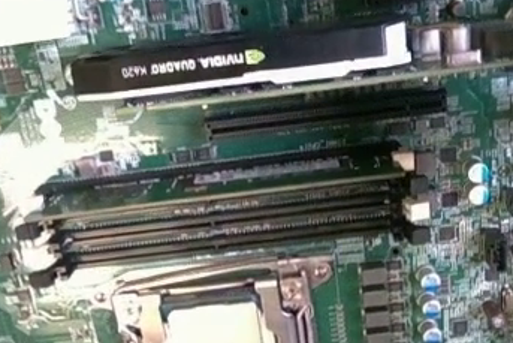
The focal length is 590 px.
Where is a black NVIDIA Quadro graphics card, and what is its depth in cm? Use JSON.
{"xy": [250, 62], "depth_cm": 14.9}
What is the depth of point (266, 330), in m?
0.248
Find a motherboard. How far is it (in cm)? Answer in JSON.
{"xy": [201, 96], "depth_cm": 15.2}
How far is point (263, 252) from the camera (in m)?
0.243
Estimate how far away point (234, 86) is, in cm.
15.2
